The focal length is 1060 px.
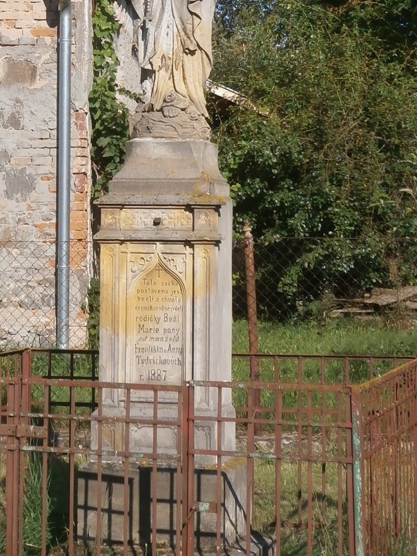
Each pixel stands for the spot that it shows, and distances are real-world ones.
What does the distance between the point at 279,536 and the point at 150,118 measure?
91.8 inches

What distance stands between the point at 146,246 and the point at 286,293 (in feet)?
20.7

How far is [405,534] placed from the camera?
5418mm

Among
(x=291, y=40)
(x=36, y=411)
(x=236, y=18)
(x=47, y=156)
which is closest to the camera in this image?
(x=36, y=411)

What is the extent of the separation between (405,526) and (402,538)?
28cm

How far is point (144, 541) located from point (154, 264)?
4.49 feet

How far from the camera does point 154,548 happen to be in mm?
4647

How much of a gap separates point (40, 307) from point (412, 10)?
8483 mm

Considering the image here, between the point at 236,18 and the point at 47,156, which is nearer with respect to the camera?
the point at 47,156

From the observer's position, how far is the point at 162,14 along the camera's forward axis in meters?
5.84

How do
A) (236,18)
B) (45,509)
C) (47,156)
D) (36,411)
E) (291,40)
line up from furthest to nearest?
(236,18) → (291,40) → (47,156) → (36,411) → (45,509)

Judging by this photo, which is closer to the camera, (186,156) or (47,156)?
(186,156)

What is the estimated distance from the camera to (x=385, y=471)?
4946mm

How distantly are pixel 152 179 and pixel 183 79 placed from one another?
0.68 metres

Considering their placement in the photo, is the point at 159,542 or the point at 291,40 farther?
the point at 291,40

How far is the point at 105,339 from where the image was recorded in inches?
216

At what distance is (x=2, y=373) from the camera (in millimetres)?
7205

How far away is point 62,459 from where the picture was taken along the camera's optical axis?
7.44 meters

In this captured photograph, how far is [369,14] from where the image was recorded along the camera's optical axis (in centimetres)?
1610

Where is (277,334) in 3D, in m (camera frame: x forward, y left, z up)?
(10.15, -0.65, -0.53)

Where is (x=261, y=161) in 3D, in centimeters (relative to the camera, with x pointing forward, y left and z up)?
(1231, -62, 135)

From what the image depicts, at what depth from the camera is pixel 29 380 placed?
16.1 ft

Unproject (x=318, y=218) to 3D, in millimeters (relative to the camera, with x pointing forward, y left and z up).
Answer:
(12128, -1247, 684)
